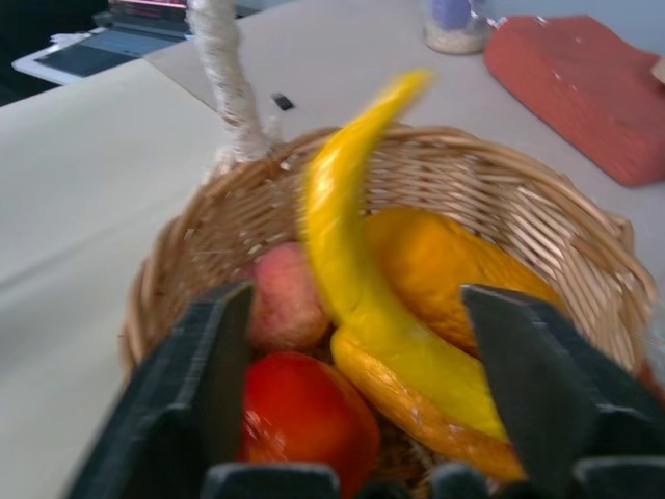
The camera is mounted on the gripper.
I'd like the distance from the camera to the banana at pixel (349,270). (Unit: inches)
6.1 in
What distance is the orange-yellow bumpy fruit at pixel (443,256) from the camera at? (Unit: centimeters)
18.8 cm
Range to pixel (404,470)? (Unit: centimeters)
19.3 cm
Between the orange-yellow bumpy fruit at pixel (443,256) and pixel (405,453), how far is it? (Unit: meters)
0.096 m
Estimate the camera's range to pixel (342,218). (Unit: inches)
6.1 in
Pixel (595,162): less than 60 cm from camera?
yes
